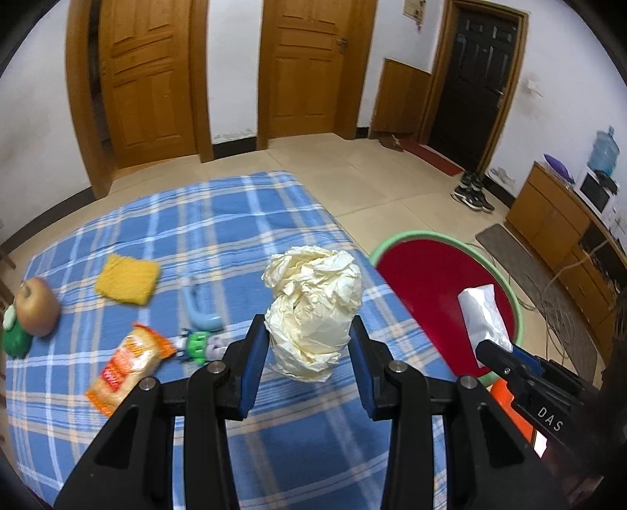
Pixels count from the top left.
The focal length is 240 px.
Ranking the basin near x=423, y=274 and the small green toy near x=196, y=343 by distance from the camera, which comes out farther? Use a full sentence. Comparing how far the basin near x=423, y=274 and the small green toy near x=196, y=343 are from the camera, the farther is the basin.
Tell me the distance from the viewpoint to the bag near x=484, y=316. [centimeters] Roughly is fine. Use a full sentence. Measured from the camera, the bag near x=484, y=316 is 16 cm away.
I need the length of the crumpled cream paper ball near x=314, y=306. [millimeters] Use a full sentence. The longest side of the crumpled cream paper ball near x=314, y=306 is approximately 68 mm.
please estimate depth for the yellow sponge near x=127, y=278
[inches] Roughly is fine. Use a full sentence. The range from the camera to the yellow sponge near x=127, y=278 is 8 in.
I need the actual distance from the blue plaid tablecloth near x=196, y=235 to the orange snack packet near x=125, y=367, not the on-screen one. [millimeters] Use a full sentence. The 3D distance between the blue plaid tablecloth near x=196, y=235 and the orange snack packet near x=125, y=367 comes to 178 mm.
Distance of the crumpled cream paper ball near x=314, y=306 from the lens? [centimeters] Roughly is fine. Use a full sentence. The depth of the crumpled cream paper ball near x=314, y=306 is 10 cm.
